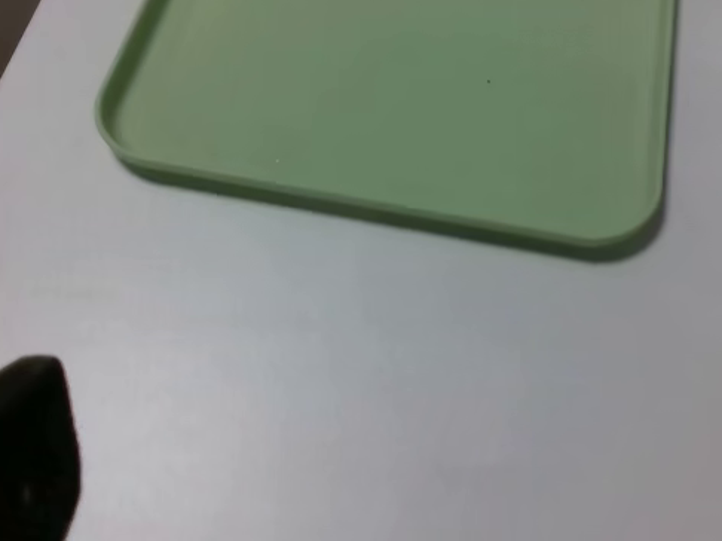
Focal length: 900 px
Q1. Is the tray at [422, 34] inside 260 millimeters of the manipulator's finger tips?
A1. no

